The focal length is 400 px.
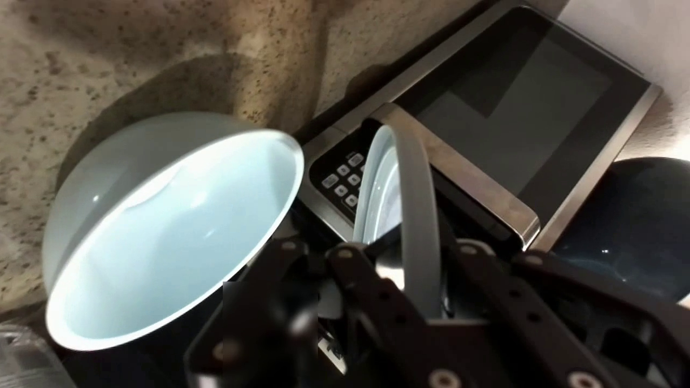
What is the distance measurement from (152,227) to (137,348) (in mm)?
126

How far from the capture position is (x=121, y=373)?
0.329 metres

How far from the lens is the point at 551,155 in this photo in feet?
1.456

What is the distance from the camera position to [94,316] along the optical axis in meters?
0.232

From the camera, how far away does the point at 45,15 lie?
18.0cm

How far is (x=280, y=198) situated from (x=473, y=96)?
0.955 feet

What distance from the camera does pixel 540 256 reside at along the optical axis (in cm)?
12.2

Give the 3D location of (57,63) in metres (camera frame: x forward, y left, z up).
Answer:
(0.198, 0.143, 0.065)

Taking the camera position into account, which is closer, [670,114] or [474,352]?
[474,352]

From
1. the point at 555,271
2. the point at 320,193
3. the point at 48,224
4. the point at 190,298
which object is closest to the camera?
the point at 555,271

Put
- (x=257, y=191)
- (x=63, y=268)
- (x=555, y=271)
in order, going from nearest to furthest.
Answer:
1. (x=555, y=271)
2. (x=63, y=268)
3. (x=257, y=191)

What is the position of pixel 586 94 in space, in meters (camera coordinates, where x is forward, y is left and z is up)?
(0.503, -0.306, 0.127)

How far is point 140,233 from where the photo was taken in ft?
0.934

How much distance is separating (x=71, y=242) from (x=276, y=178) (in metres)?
0.146

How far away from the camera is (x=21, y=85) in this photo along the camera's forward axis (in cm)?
19.2

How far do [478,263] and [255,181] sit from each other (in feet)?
0.731

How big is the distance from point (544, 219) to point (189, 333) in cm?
36.0

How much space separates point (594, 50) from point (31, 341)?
704 mm

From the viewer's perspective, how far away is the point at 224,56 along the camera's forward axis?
0.279 m

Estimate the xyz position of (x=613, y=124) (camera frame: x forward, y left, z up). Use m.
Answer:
(0.477, -0.324, 0.084)

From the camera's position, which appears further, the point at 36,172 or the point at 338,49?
the point at 338,49

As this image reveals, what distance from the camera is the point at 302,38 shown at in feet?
1.085

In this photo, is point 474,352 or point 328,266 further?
point 328,266
